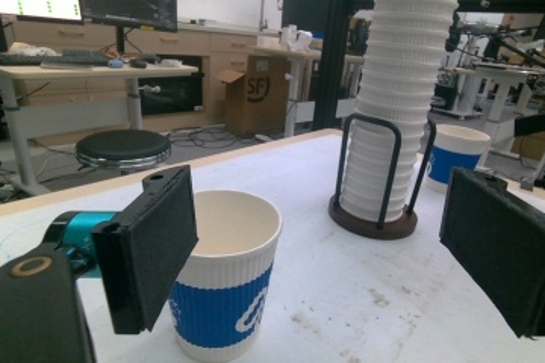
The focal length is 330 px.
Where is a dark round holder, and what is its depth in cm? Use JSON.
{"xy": [383, 230], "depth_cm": 36.1}
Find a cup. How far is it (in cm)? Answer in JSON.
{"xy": [221, 288], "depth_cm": 17.6}
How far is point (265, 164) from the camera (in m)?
0.540
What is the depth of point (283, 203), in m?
0.422
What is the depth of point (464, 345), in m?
0.242
